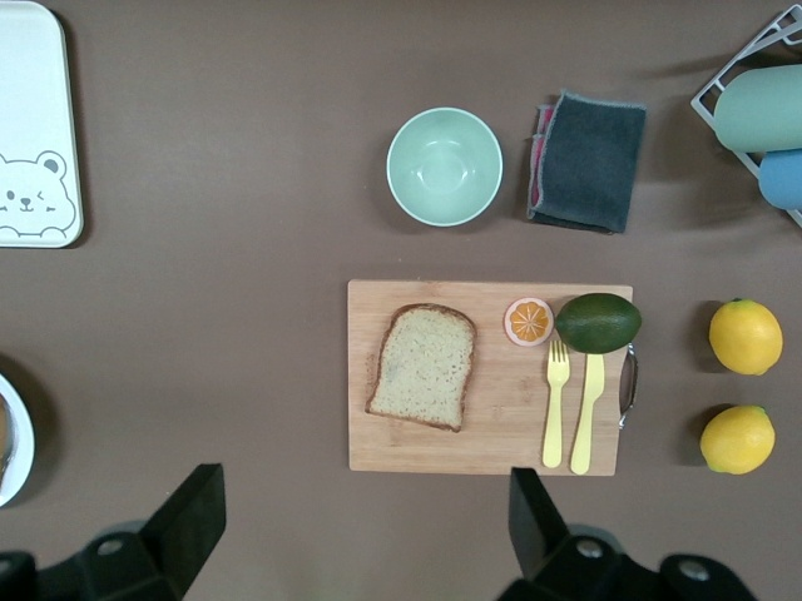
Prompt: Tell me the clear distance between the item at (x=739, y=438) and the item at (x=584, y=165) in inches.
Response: Around 9.6 inches.

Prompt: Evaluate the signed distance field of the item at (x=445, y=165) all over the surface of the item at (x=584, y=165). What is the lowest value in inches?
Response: Around 1.5 inches.

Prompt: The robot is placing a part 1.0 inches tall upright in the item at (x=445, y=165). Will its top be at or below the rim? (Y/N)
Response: Y.

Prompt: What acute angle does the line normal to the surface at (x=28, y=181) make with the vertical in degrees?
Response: Around 0°.

